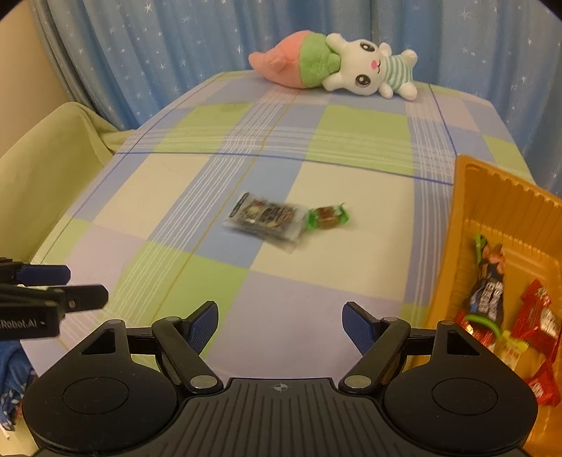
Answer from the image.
**How long is it, the packet at x=260, y=216? Tell me briefly.**
Measured along its longest side, the packet at x=260, y=216 is about 0.080 m.

